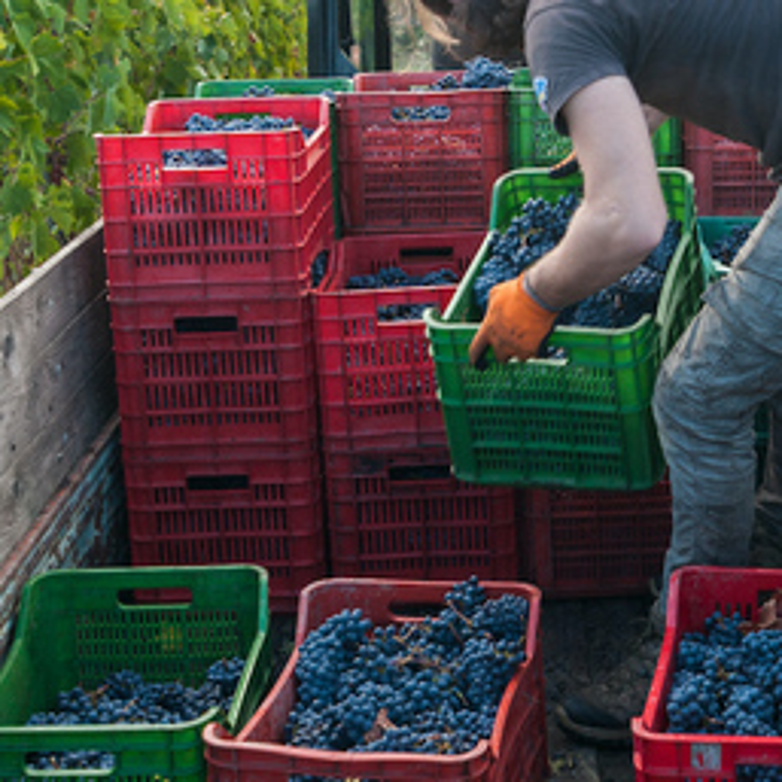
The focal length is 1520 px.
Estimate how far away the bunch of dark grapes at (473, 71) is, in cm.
482.8
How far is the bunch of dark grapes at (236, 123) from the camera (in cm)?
437.9
